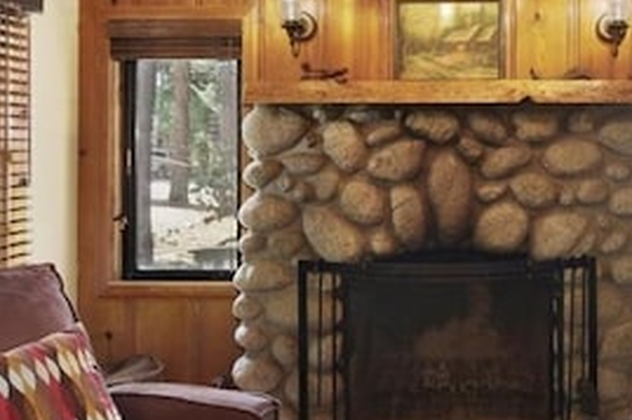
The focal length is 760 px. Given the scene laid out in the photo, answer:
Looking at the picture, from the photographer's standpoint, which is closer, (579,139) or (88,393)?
(88,393)

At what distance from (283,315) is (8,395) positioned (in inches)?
59.5

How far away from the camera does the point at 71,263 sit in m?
3.93

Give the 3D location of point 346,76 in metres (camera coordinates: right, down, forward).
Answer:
(0.16, -0.63, 3.57)

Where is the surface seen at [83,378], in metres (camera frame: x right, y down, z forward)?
(-0.62, 0.46, 2.31)

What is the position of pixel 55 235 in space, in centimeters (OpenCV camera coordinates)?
(-115, 10, 380)

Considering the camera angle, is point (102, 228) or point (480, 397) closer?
point (480, 397)

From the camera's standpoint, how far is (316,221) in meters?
3.40

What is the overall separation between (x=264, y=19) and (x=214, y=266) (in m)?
1.23

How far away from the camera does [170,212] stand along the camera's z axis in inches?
157

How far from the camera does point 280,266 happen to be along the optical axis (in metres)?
3.50

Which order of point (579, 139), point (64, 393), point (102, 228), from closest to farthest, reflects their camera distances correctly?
1. point (64, 393)
2. point (579, 139)
3. point (102, 228)

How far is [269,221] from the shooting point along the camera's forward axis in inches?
136

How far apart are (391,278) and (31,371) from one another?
1.49m

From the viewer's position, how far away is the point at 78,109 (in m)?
3.89

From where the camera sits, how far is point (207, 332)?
12.7 ft

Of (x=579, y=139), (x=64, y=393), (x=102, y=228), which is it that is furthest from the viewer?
(x=102, y=228)

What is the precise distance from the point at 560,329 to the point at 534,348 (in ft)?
0.46

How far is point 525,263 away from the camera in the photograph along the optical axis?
317cm

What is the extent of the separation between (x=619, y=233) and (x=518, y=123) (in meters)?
0.68

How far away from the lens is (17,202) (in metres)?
3.50

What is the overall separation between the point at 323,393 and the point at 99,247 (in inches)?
52.3
